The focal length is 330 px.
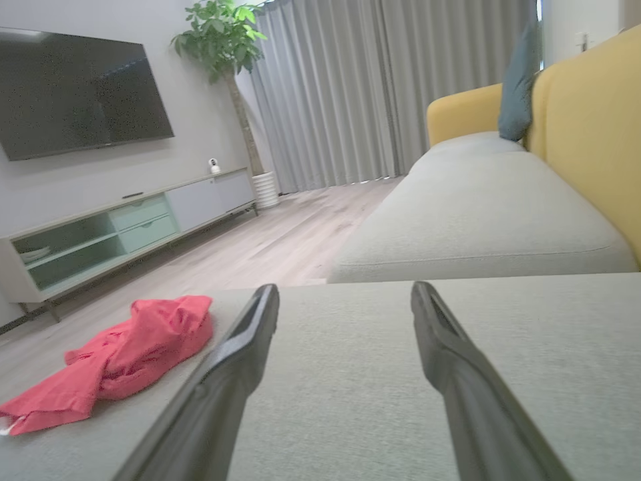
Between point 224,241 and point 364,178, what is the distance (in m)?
1.94

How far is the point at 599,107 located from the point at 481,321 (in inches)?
27.38

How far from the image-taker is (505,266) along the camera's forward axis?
1.770ft

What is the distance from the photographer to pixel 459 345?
78 mm

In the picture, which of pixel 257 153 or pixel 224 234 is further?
pixel 257 153

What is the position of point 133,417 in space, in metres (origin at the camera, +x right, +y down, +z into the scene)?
(-0.184, 0.174, 0.316)

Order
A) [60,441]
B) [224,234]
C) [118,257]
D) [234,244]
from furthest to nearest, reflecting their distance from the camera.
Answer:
[224,234], [234,244], [118,257], [60,441]

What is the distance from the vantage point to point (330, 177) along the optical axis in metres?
4.10

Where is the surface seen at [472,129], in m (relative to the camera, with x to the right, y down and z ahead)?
(1.175, -0.860, 2.542)

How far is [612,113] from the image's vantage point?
24.32 inches

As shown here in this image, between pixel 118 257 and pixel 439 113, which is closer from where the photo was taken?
pixel 118 257

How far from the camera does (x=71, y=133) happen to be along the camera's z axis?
222.2 cm

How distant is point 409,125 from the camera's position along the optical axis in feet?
11.65

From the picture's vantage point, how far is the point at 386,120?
3.59m

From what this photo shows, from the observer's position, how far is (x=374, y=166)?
3820 millimetres

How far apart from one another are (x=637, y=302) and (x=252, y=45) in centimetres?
364.1

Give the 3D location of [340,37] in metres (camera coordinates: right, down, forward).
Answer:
(0.209, -2.096, 3.549)

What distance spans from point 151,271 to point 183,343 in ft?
7.11

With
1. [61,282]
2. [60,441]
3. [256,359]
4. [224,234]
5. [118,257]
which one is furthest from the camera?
[224,234]

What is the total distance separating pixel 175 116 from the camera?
3053mm

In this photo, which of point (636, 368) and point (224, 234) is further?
point (224, 234)

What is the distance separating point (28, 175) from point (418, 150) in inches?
128.37

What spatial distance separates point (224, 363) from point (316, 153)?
414.5 centimetres
